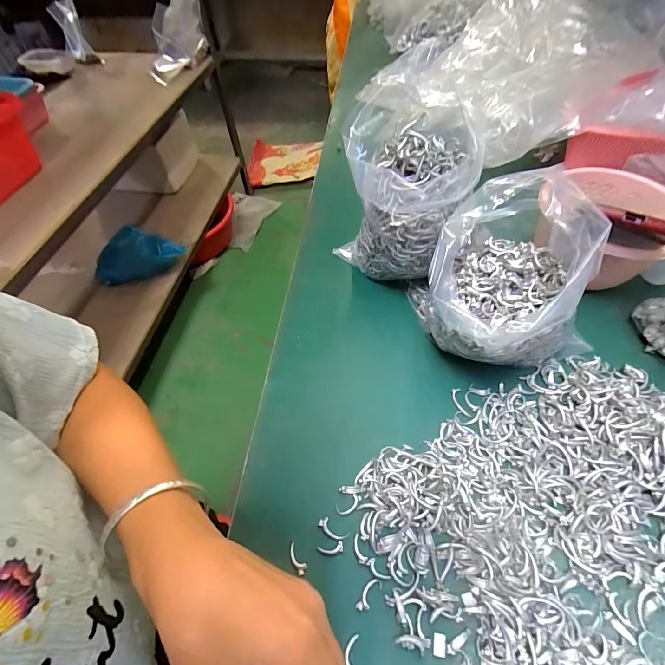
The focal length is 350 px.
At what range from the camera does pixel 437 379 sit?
1.171 ft

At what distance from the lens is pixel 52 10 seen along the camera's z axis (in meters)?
1.171

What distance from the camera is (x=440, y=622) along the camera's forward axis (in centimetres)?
24.5

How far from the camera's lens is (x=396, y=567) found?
0.860 feet

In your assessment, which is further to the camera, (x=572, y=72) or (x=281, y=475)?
(x=572, y=72)

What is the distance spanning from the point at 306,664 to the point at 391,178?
34.4 cm

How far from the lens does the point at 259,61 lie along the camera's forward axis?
86.49 inches

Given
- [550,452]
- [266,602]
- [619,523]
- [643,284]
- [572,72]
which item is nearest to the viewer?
[266,602]

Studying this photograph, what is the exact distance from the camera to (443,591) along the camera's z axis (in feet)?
0.835

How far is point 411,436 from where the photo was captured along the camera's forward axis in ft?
1.046

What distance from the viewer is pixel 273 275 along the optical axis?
144.0 cm

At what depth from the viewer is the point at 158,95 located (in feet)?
3.736

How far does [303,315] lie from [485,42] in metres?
0.537

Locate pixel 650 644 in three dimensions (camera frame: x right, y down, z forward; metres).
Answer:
(0.212, 0.209, 0.235)

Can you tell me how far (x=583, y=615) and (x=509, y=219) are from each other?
0.320 meters

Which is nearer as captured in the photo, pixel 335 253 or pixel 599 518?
pixel 599 518

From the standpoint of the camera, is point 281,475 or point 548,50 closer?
point 281,475

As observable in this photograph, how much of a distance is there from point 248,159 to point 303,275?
1.789 meters

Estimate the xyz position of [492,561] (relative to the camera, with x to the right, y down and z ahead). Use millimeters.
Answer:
(118, 169, 259)

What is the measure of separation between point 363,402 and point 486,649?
7.62 inches

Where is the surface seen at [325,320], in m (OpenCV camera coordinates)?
(-0.008, -0.013, 0.401)

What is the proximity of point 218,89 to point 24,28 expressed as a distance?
98.2 centimetres

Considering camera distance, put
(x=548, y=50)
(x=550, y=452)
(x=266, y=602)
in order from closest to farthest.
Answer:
(x=266, y=602), (x=550, y=452), (x=548, y=50)
